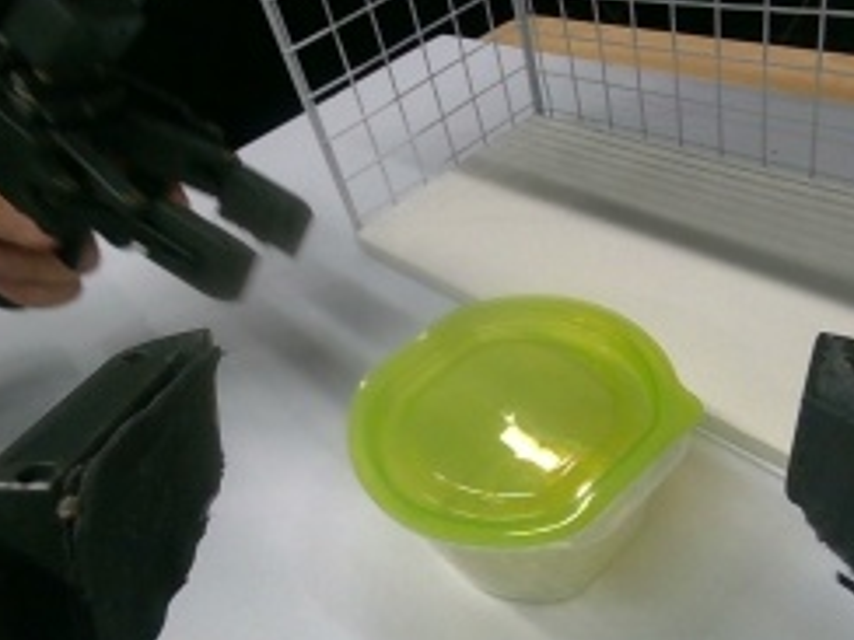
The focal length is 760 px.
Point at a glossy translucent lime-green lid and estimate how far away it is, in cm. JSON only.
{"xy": [526, 407], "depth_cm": 24.7}
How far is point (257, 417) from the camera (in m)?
0.37
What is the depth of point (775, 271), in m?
0.33
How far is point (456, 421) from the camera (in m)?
0.25
